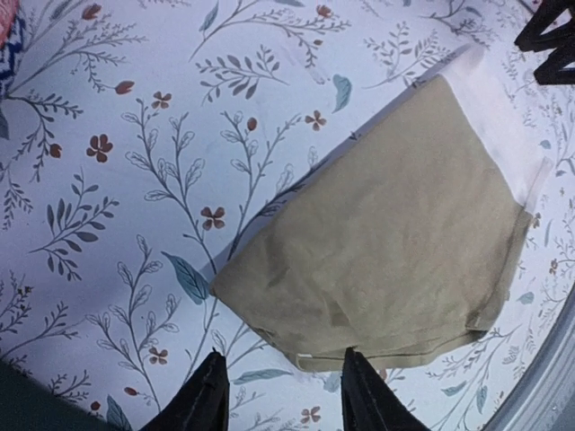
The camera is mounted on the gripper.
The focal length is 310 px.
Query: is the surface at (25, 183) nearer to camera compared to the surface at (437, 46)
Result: Yes
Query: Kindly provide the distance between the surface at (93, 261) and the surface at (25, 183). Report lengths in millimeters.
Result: 69 mm
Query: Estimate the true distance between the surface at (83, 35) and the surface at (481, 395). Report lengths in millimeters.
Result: 419 mm
